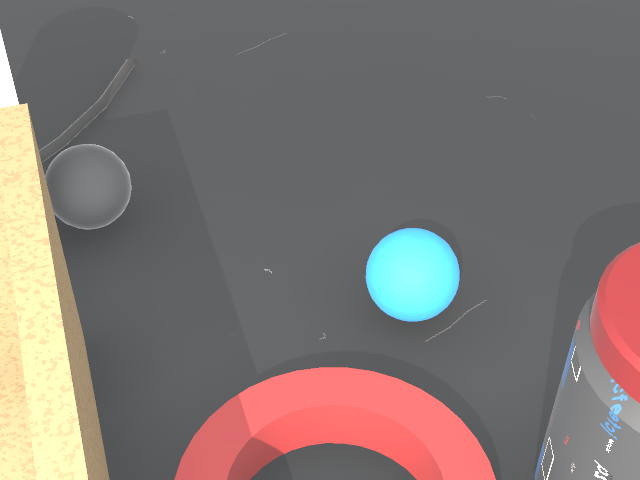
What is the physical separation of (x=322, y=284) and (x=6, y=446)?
150mm

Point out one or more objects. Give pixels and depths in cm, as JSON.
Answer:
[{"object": "ball", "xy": [412, 274], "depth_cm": 39.2}]

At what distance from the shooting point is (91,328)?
41.5 centimetres

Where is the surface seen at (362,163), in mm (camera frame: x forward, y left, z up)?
(499, -22, 39)

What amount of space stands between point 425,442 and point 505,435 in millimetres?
47

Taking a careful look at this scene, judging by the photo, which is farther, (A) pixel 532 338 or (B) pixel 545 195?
(B) pixel 545 195

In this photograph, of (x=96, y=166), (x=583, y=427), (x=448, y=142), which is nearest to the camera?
(x=583, y=427)

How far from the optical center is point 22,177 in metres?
0.301

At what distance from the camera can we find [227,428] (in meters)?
0.349

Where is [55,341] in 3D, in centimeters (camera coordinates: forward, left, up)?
(25.3, 6.9, -2.6)

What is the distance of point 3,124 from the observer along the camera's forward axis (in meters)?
0.321

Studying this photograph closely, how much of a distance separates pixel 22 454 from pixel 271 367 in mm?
103

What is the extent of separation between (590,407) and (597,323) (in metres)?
0.026

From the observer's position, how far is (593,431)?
0.292 meters

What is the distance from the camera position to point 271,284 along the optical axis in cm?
43.5

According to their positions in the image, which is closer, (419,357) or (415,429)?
(415,429)

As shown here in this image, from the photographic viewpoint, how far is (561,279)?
43.9 centimetres

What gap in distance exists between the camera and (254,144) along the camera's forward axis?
510 millimetres
